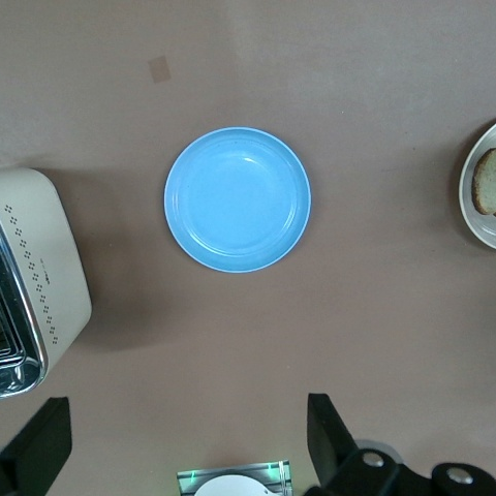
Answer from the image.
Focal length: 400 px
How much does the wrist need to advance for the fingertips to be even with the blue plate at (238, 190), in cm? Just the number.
39.9
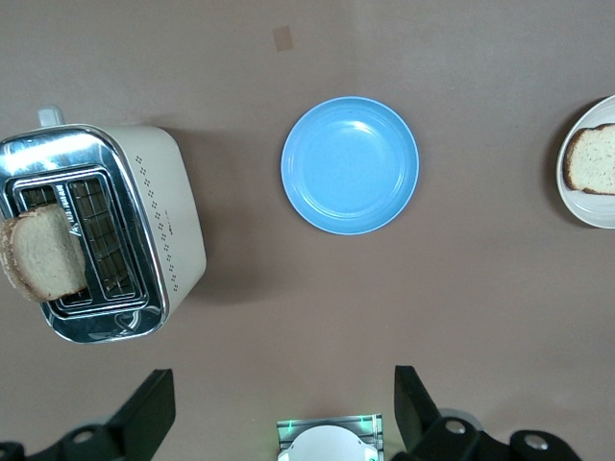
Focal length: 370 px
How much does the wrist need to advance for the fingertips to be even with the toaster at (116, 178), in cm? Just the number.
23.2
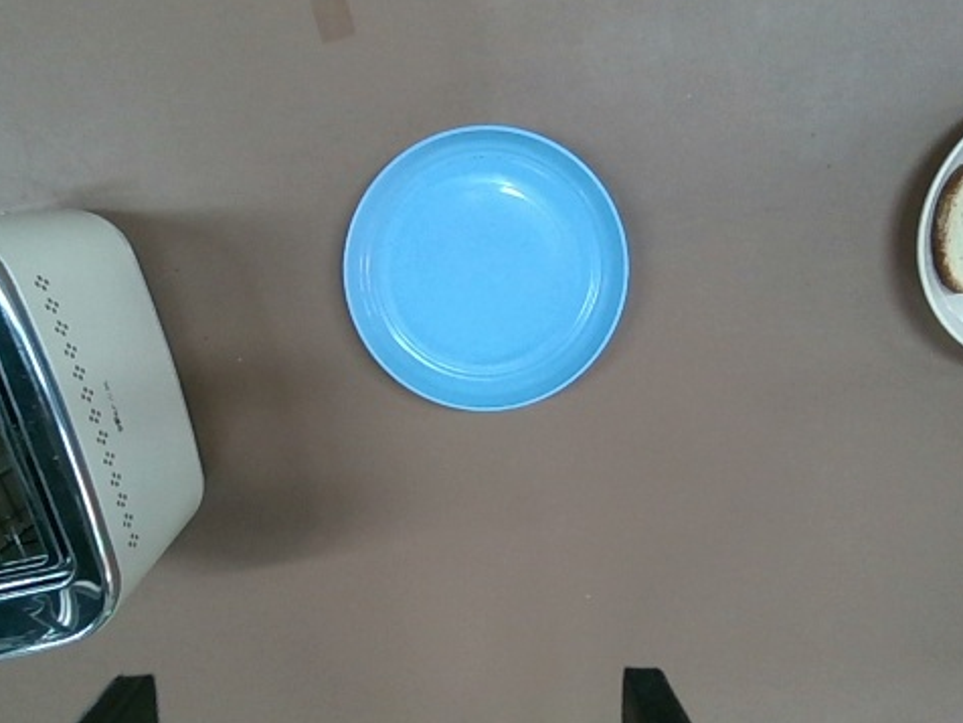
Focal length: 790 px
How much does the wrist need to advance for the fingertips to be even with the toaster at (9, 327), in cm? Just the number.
24.4
